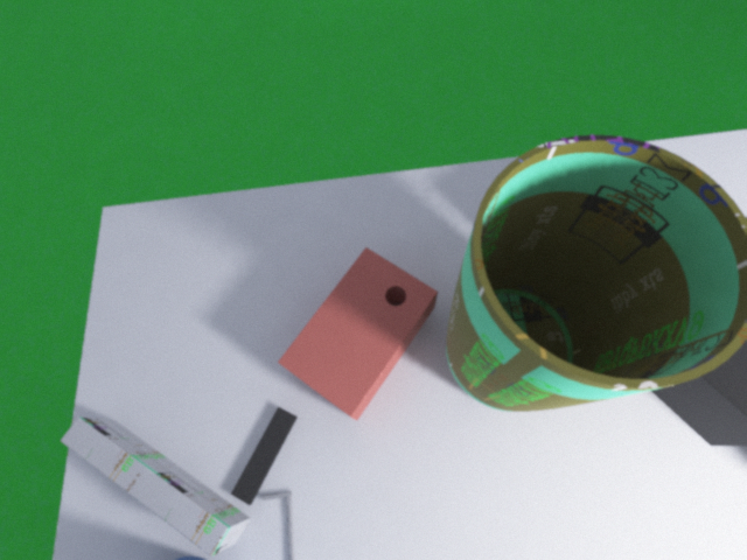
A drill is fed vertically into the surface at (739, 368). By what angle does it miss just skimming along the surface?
about 90°

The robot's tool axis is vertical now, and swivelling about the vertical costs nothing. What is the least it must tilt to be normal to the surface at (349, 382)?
about 0°

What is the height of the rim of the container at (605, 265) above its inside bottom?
about 7.8 inches

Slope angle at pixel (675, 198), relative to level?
about 90°

